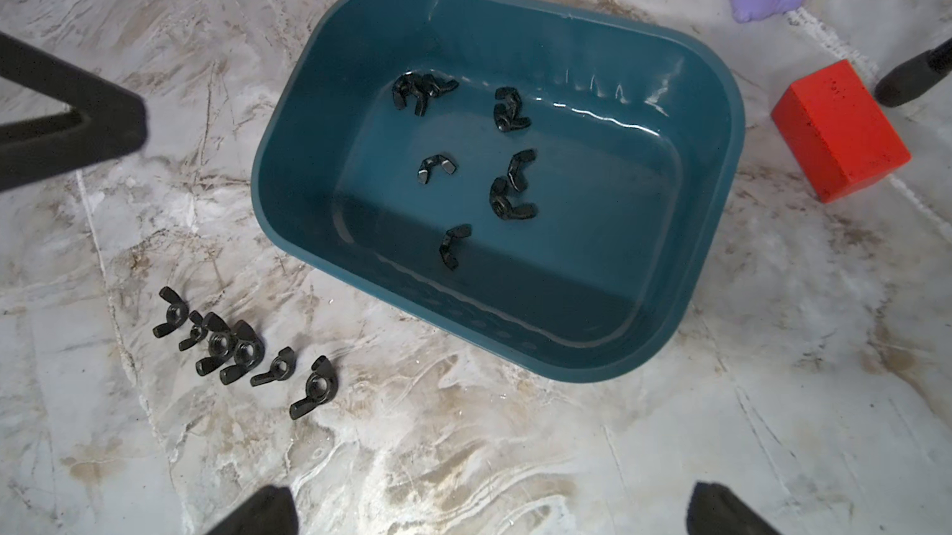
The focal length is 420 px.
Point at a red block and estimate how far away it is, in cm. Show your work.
Pixel: (844, 141)
Opposite edges: (806, 76), (869, 185)
Span in pixels = √((869 − 806)² + (185 − 76)²) = 126 px
True span ≈ 6.0 cm
Distance from the camera = focal length × true span ÷ span in pixels = 420 × 6.0 ÷ 126 = 20.0 cm
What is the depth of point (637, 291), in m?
0.24
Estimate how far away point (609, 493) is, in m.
0.22
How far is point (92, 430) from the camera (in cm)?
31.4
